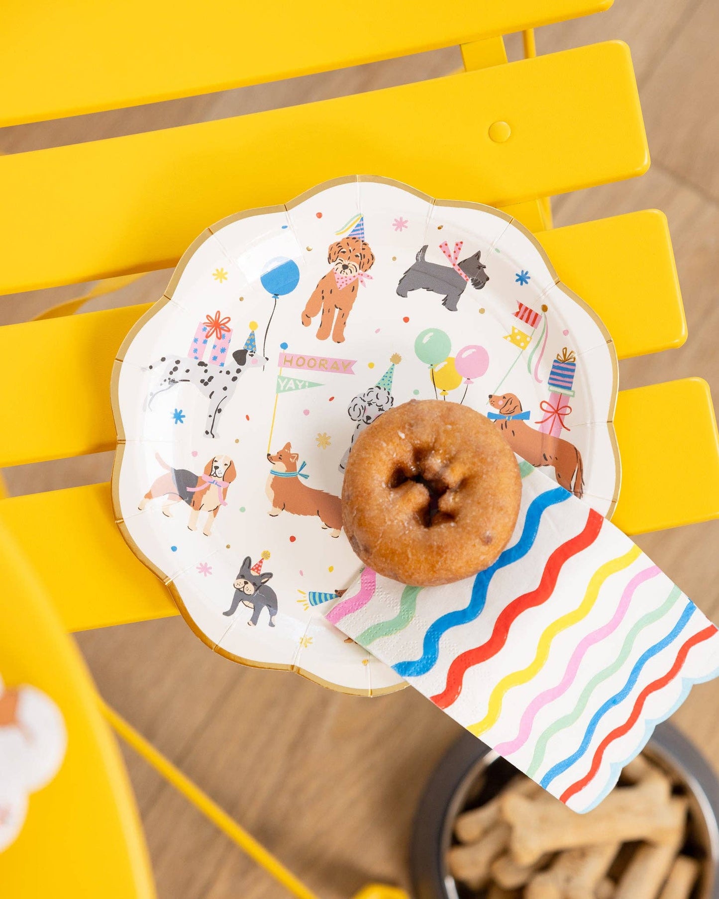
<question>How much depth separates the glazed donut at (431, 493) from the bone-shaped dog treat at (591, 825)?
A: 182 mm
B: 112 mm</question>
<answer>A</answer>
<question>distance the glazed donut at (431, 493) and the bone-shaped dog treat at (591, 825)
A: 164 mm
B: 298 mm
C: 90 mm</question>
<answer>B</answer>
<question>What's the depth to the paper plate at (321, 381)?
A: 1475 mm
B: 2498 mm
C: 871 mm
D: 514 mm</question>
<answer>D</answer>
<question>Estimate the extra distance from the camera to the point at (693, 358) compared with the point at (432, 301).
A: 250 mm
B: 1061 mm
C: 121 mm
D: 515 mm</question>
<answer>A</answer>
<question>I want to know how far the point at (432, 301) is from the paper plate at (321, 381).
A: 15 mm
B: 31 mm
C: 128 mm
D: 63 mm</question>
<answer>D</answer>
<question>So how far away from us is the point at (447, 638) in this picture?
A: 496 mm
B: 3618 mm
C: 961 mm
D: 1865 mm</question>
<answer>A</answer>
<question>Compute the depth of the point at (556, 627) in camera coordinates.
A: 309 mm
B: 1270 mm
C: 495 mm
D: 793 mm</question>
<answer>C</answer>
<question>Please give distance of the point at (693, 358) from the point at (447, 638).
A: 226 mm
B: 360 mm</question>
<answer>B</answer>
